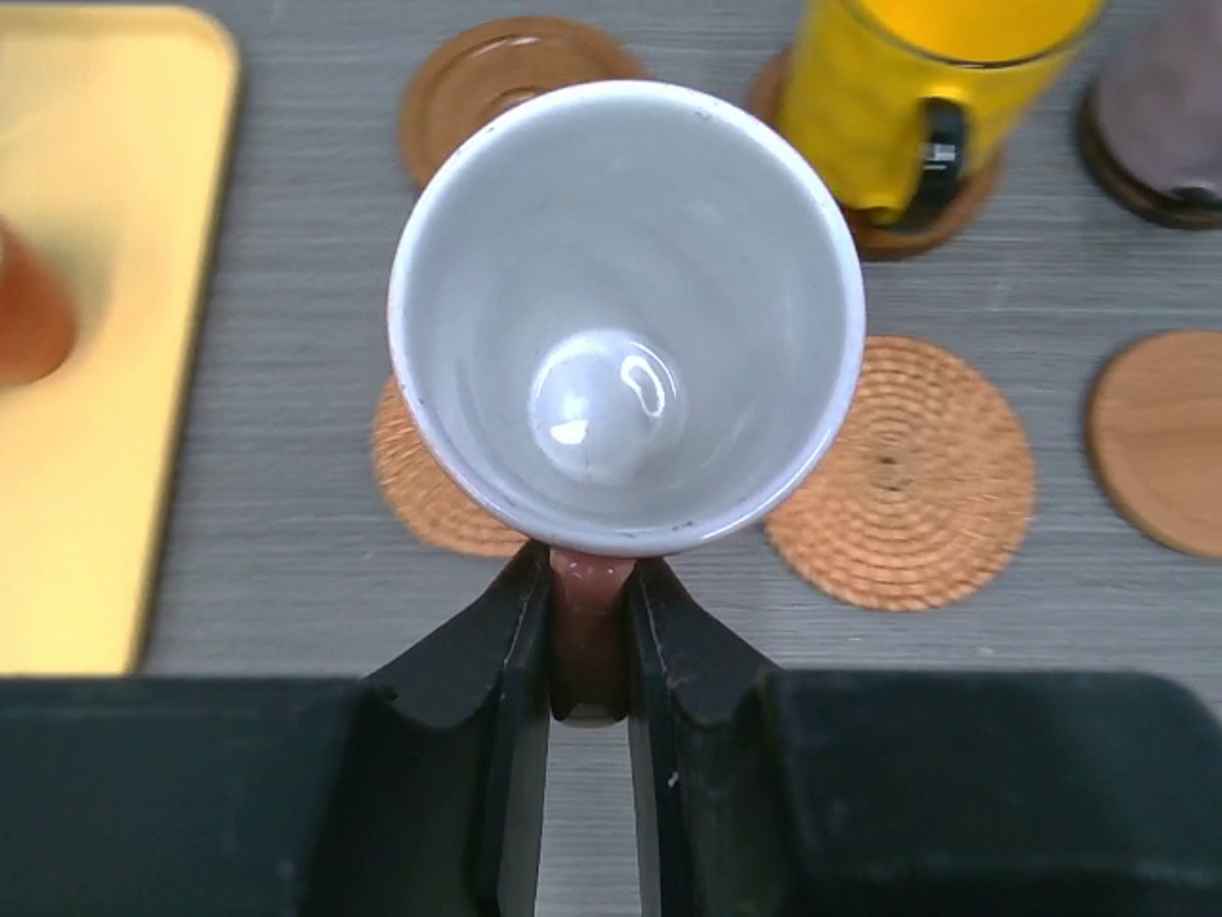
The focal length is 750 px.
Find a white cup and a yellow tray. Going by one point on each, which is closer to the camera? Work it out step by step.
White cup: pixel (625, 310), depth ≈ 14.7 cm
Yellow tray: pixel (117, 94), depth ≈ 32.5 cm
Compare the depths: 14.7 < 32.5
Answer: white cup
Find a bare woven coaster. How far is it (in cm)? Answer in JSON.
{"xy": [909, 516], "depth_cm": 27.4}
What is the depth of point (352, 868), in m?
0.04
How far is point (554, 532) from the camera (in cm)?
10.2
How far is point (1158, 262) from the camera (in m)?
0.31
